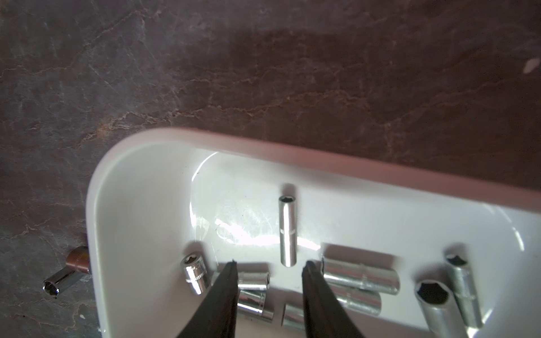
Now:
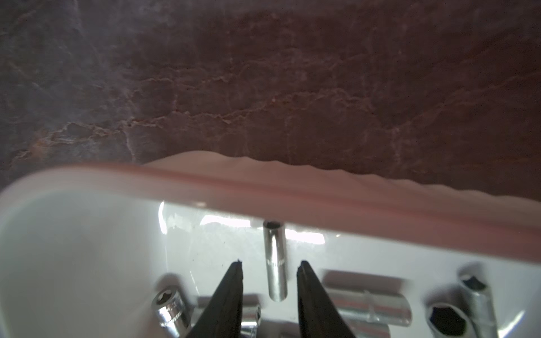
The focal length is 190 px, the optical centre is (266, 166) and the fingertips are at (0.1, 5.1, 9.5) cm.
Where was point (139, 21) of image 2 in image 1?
[188, 36]
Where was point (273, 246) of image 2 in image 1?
[283, 218]
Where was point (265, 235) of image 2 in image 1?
[279, 208]
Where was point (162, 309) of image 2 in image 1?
[188, 268]
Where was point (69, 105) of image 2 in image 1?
[129, 98]
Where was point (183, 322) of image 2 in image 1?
[204, 282]
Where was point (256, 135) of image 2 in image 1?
[273, 126]
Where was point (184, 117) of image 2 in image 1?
[217, 110]
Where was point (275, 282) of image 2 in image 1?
[286, 249]
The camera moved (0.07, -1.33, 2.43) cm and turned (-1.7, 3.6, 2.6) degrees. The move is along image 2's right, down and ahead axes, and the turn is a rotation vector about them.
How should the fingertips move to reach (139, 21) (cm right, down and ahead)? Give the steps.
Match in image 1: (188, 36)
Lens distortion: small
With the camera's turn undone = (188, 36) rotated by (1.7, -3.6, -2.6) degrees = (165, 28)
Disparity in x = 165 - 139 = 26 px
Pixels from centre = 165 - 266 = -101 px
Depth = (focal length · move right - pixels from centre · move ahead) / disparity = (190 · 0.07 - (-101) · 2.43) / 26 = (13.3 - (-245.43)) / 26 = 258.73 / 26 = 10.0 cm
Right of the camera ≈ -6.8 cm
Down from the camera ≈ -7.2 cm
Offset = (right, down, depth) - fingertips = (-6.8, -7.2, 10.0) - (0.1, 5.1, 9.5) = (-6.9, -12.3, 0.5) cm
Between the fingers? no
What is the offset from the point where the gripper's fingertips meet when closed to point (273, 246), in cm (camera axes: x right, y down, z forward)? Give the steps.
Match in image 1: (283, 218)
Lens distortion: small
With the camera's turn undone = (283, 218) rotated by (1.7, -3.6, -2.6) degrees = (273, 211)
Disparity in y = 211 - 246 = -35 px
Pixels from centre = 211 - 166 = 45 px
Depth = (focal length · move down - pixels from centre · move ahead) / disparity = (190 · (-1.33) - 45 · 2.43) / (-35) = (-252.7 - 109.35) / (-35) = -362.05 / (-35) = 10.3 cm
Right of the camera ≈ 0.3 cm
Down from the camera ≈ 4.0 cm
Offset = (right, down, depth) - fingertips = (0.3, 4.0, 10.3) - (0.1, 5.1, 9.5) = (0.2, -1.1, 0.8) cm
Between the fingers? maybe
